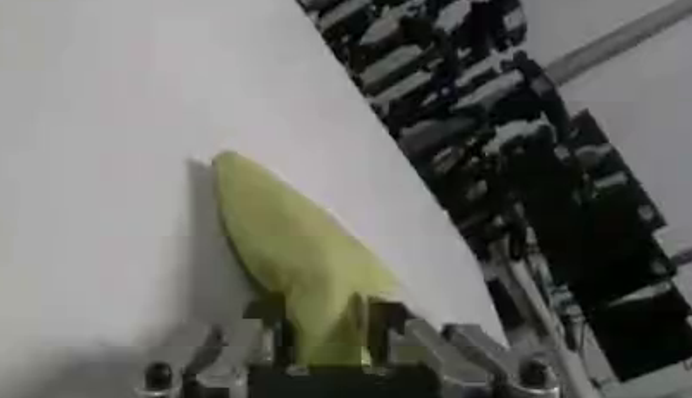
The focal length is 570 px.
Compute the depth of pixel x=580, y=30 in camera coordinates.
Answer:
Roughly 1.919 m.
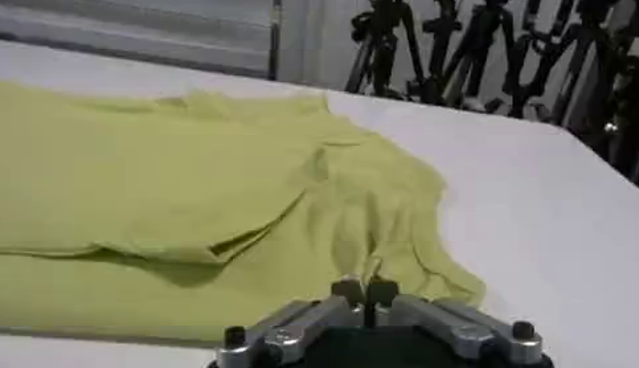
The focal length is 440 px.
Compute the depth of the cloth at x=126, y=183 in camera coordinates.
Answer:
Roughly 0.315 m.
